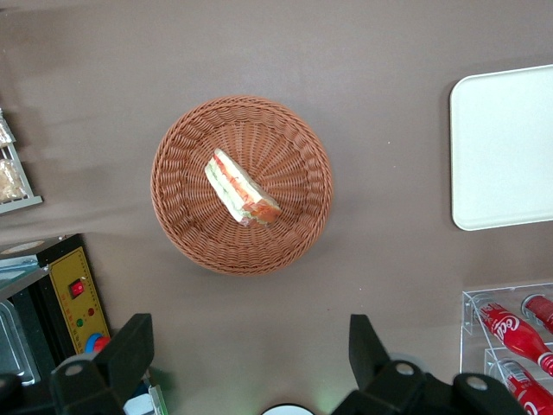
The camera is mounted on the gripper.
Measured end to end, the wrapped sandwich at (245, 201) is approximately 6 inches.
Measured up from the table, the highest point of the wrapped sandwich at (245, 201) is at 5 inches.
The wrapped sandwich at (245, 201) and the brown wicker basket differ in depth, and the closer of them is the wrapped sandwich.
